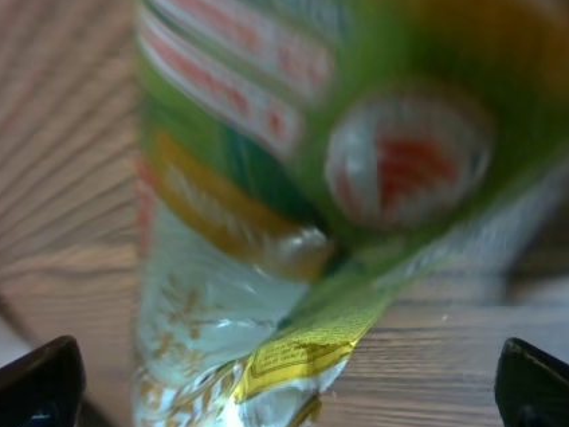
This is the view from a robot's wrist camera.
Q1. Depth-wise, which is further back, pixel (x=27, y=10) or pixel (x=258, y=40)? Reply in plain English.
A1. Of pixel (x=27, y=10) and pixel (x=258, y=40), the more remote from the camera is pixel (x=27, y=10).

Q2. Is pixel (x=106, y=59) farther from the camera than pixel (x=356, y=20)? (Y/N)
A2. Y

Q3. Estimate the real-world distance between pixel (x=95, y=90) and pixel (x=258, y=40). In cm, please. Reply in plain English.
A3. As the crow flies, pixel (x=95, y=90) to pixel (x=258, y=40) is 5.3 cm.

Q4. Pixel (x=356, y=20) is how far from pixel (x=27, y=10)? In cm, please. Reply in plain English.
A4. A straight line from pixel (x=27, y=10) to pixel (x=356, y=20) would be 8.5 cm long.

Q5. Depth of pixel (x=43, y=11) from the viewer? In cm, please. Reply in plain English.
A5. Pixel (x=43, y=11) appears at a camera distance of 10.6 cm.

Q6. What's the distance from my viewpoint to pixel (x=428, y=253)? In cm, please. Reply in plain English.
A6. Pixel (x=428, y=253) lies at roughly 10.3 cm from the camera.

